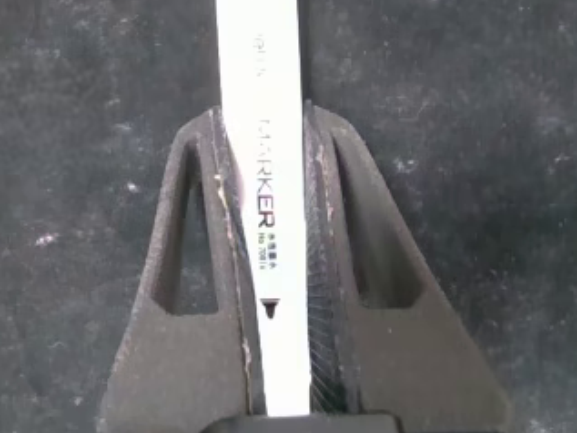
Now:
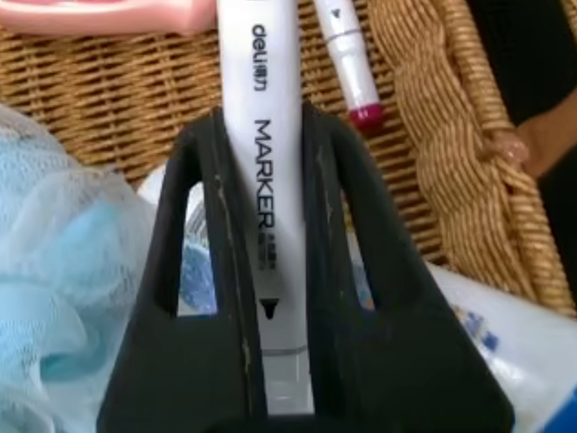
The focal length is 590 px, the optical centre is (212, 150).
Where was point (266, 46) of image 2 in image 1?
moved
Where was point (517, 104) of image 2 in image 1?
out of view
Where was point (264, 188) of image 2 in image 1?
moved
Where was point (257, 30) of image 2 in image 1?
moved
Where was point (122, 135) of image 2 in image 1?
out of view
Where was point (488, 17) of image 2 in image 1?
out of view
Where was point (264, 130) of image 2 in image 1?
moved
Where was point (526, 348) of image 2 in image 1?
out of view
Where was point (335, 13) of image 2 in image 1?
out of view
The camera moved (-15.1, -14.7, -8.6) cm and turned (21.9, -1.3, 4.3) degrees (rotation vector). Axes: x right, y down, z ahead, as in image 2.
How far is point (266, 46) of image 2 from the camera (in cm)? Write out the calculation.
Match in image 1: it moved, so can't triangulate
Estimated depth ≈ 11.4 cm
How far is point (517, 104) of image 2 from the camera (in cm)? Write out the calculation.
Match in image 1: out of view, so can't triangulate
Estimated depth ≈ 25.4 cm
